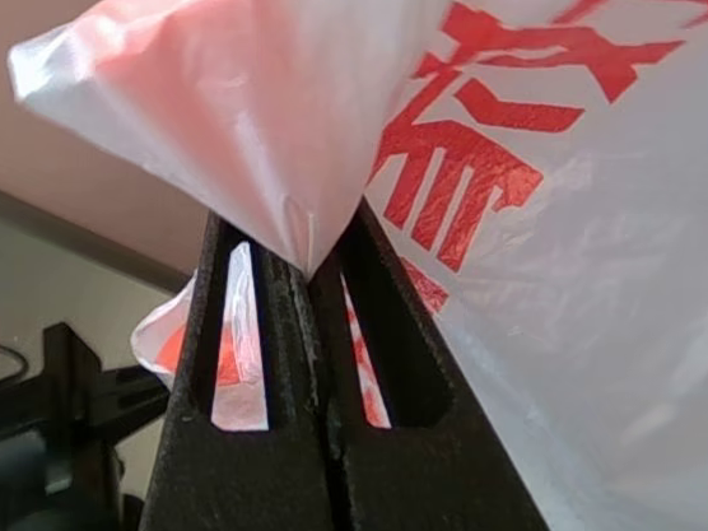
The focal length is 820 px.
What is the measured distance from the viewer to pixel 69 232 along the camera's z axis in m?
0.54

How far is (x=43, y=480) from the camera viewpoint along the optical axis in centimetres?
39.2

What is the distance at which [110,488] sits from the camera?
1.313ft

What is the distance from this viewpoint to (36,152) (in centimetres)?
50.0

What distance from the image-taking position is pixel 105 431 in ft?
1.31

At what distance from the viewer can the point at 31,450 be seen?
384mm
